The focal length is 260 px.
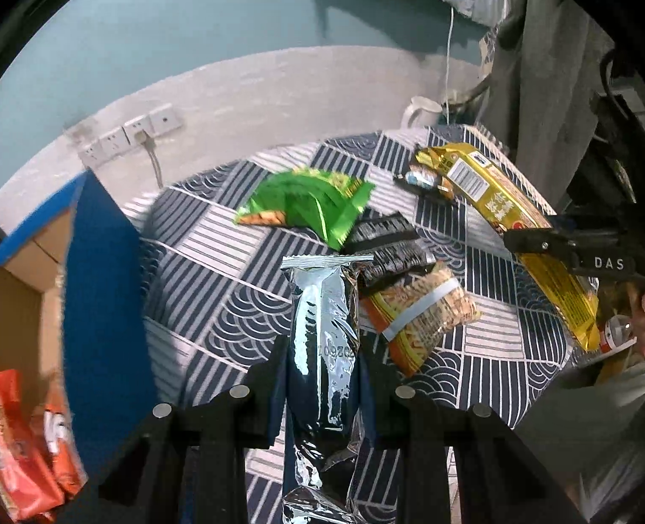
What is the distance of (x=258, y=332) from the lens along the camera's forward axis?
0.677 feet

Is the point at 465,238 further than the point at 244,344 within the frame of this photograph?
Yes

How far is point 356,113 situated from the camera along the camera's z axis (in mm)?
848

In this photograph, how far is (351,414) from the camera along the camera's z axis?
0.290 feet

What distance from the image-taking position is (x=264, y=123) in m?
0.740

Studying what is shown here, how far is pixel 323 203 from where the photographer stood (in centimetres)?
21.1

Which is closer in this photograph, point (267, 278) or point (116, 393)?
point (116, 393)

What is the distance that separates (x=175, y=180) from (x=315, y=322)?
2.819 feet

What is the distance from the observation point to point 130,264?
203 mm

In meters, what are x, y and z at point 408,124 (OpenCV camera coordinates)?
(0.294, -0.479, 0.775)

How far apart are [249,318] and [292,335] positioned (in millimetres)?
119

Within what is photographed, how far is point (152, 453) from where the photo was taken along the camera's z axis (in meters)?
0.042

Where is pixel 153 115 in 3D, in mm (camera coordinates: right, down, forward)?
(-469, -420, 530)

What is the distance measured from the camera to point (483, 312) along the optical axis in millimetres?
237

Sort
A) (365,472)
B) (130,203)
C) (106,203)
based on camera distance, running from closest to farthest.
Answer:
(365,472)
(106,203)
(130,203)

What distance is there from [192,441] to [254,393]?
0.089 feet

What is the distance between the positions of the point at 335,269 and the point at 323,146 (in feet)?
0.873

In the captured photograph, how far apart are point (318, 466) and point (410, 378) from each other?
142 millimetres

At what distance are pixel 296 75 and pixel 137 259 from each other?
0.710 meters

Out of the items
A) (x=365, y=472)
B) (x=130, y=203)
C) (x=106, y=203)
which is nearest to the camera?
(x=365, y=472)

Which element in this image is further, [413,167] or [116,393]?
[413,167]

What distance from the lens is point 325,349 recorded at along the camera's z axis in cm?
9.9

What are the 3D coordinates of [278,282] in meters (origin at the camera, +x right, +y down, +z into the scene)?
(-0.040, 0.019, 0.237)
